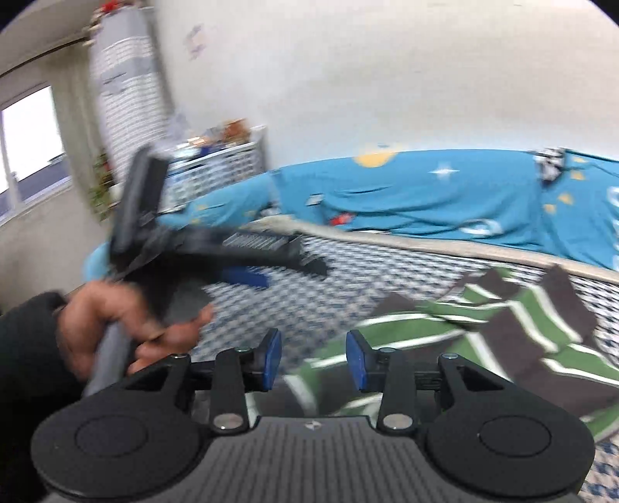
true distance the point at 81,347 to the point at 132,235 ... 9 cm.
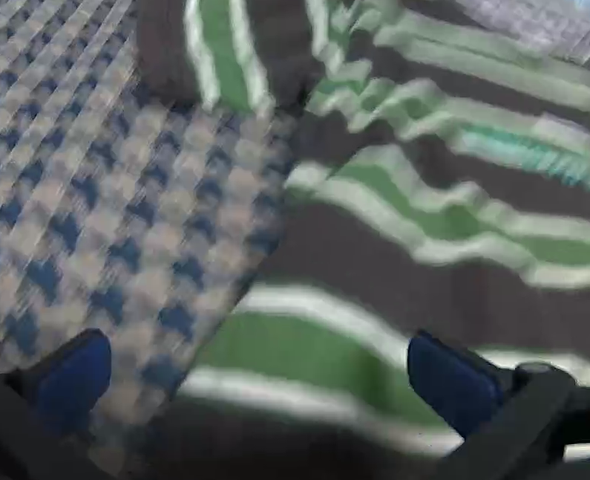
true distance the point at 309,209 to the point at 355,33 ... 15 cm.
